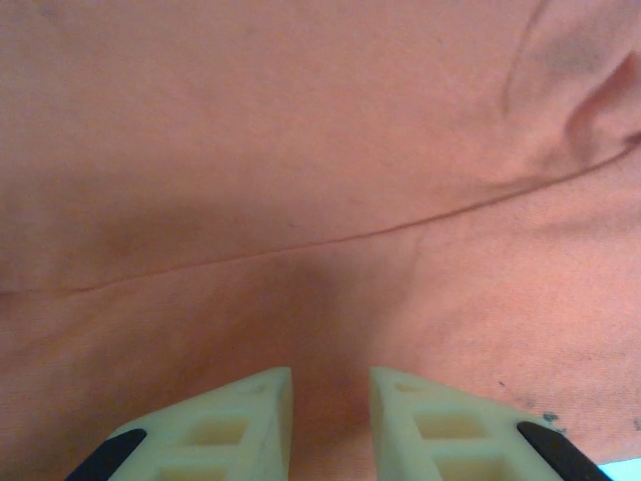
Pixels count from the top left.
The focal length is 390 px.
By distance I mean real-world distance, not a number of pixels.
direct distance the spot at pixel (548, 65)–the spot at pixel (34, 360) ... 148 mm
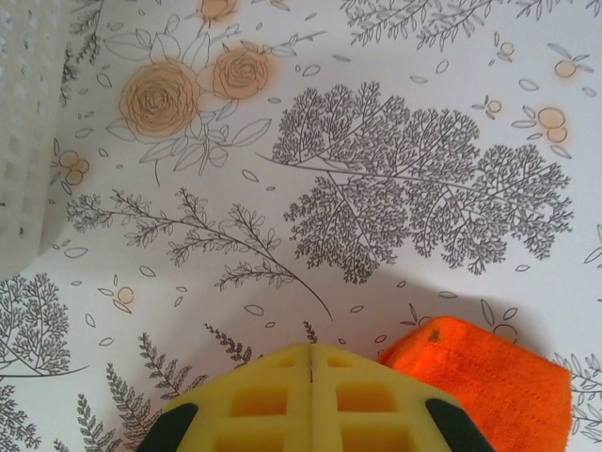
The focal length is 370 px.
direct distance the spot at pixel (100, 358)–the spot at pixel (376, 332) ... 121 mm
